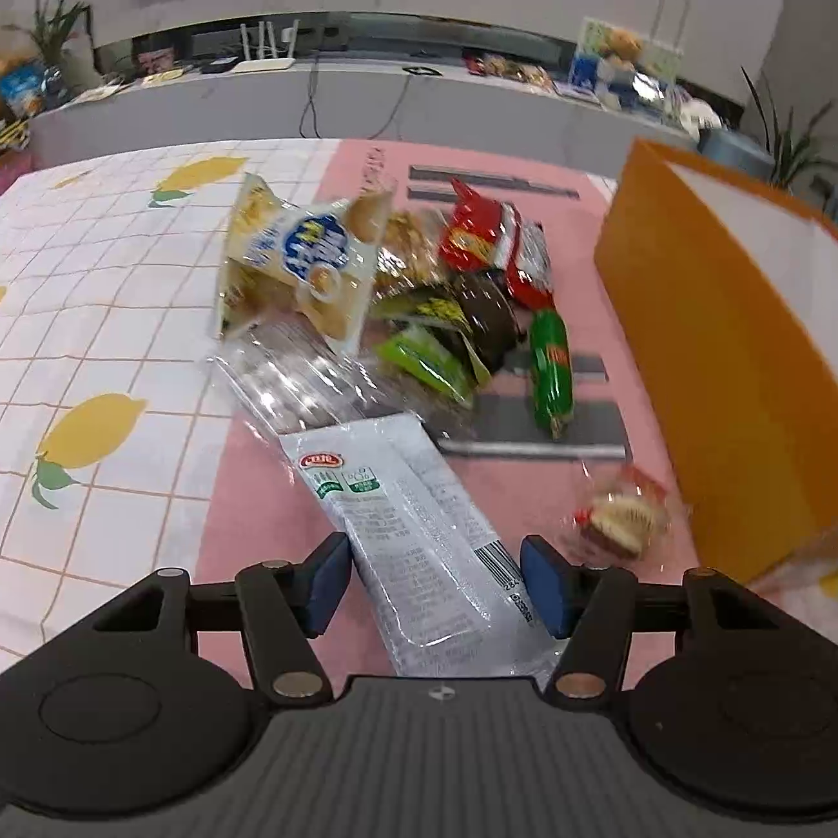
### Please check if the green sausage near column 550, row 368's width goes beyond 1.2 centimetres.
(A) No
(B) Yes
(B)

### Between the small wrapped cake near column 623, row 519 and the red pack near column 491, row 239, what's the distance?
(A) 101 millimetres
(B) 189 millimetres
(B)

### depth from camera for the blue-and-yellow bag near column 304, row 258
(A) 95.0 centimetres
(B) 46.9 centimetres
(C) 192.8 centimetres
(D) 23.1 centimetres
(D)

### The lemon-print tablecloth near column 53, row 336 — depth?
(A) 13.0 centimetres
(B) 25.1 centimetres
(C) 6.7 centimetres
(B)

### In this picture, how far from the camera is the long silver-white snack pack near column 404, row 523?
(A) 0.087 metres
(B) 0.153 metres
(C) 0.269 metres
(B)

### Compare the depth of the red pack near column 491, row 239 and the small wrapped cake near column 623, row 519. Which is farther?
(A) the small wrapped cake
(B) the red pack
(B)

